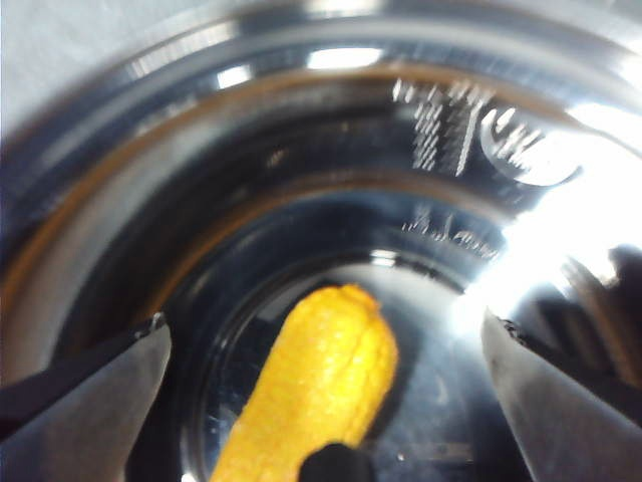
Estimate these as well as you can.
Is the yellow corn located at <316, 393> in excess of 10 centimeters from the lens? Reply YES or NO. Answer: YES
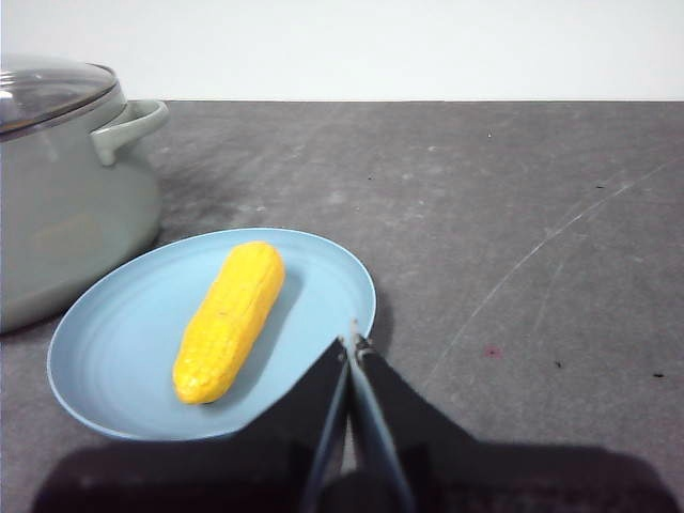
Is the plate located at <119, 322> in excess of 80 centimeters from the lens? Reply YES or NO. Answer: NO
